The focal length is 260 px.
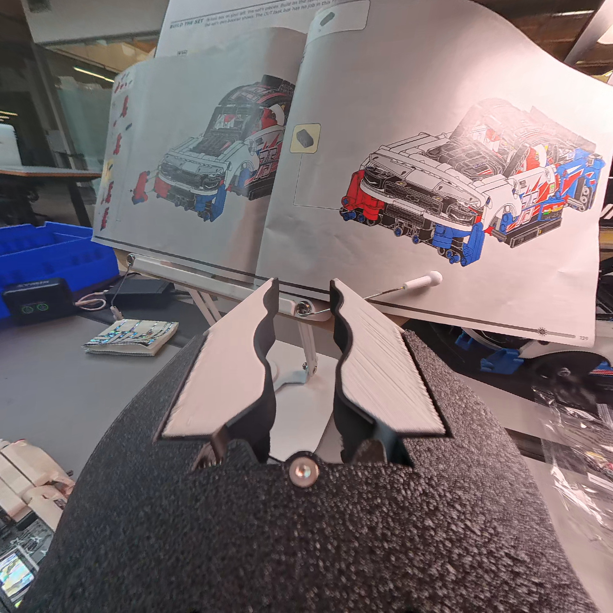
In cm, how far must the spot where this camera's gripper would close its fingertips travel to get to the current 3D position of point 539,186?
17.7

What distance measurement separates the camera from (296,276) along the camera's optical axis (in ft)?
0.610

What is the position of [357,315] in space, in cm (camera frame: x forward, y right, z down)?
(10.4, 2.1, 0.4)

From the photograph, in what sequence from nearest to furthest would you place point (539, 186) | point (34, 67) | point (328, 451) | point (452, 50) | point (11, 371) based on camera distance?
point (452, 50) → point (539, 186) → point (328, 451) → point (11, 371) → point (34, 67)

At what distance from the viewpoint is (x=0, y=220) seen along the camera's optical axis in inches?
100.69

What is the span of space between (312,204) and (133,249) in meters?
0.189

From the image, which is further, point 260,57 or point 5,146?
point 5,146

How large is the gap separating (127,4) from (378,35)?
5499mm

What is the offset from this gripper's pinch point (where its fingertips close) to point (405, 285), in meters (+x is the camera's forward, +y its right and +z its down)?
(0.011, 0.063, 0.001)

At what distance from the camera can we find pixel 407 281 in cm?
16.6

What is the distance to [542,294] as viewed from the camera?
0.179 meters

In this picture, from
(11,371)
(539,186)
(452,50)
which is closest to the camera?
(452,50)

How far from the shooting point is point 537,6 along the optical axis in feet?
8.218

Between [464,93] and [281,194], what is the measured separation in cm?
13.0

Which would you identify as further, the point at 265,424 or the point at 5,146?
the point at 5,146

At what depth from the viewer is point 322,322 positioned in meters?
0.199

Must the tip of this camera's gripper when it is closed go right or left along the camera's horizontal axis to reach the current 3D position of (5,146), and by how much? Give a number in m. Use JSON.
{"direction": "left", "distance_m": 3.516}

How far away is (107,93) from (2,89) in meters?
1.809

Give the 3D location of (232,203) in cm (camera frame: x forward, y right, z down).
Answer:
(20.5, -5.9, -8.2)

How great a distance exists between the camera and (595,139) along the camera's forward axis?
185 mm

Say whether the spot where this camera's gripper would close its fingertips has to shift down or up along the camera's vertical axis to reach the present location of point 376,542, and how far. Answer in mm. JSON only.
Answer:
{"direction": "down", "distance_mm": 54}

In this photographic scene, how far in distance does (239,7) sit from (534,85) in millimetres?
250

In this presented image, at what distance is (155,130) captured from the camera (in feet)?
0.813

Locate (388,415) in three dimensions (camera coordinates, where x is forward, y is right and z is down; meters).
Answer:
(0.067, 0.021, 0.028)

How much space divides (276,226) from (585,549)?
0.348 m

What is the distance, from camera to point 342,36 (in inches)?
6.54

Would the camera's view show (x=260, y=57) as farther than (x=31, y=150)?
No
